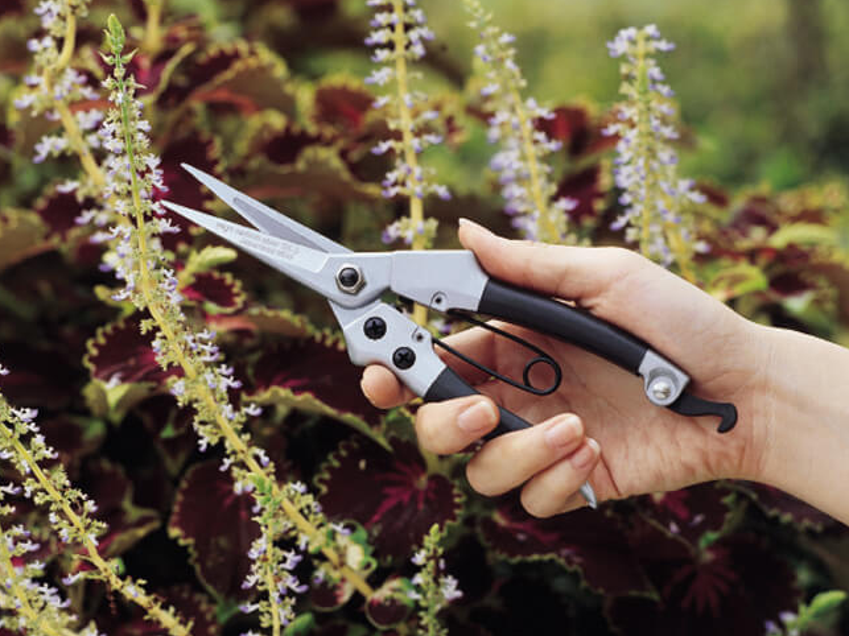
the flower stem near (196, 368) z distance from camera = 48.5 centimetres
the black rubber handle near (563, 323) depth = 51.4 centimetres
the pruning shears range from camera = 52.4 centimetres
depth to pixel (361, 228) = 66.4 centimetres
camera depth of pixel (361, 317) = 52.8 centimetres
